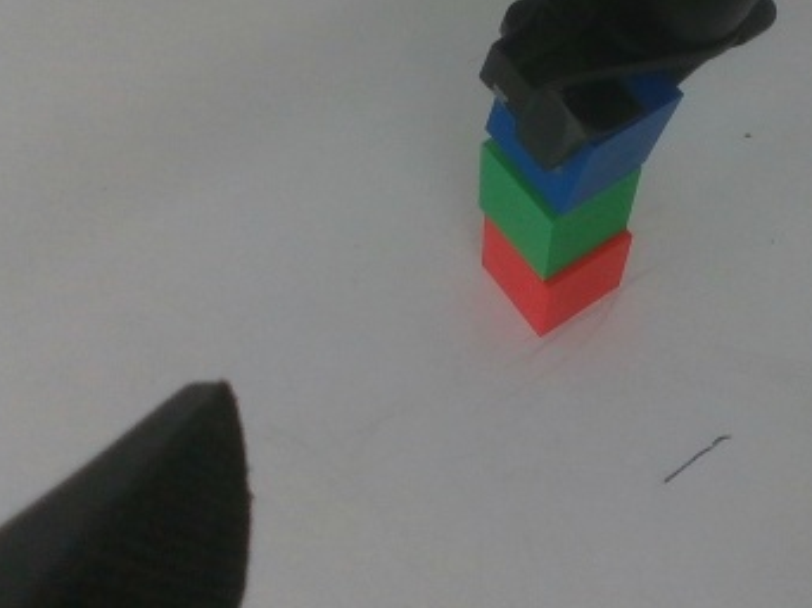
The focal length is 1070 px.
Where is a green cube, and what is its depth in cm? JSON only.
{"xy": [552, 236], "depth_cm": 45.2}
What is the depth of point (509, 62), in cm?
35.6
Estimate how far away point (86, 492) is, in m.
0.091
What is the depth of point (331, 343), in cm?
52.3
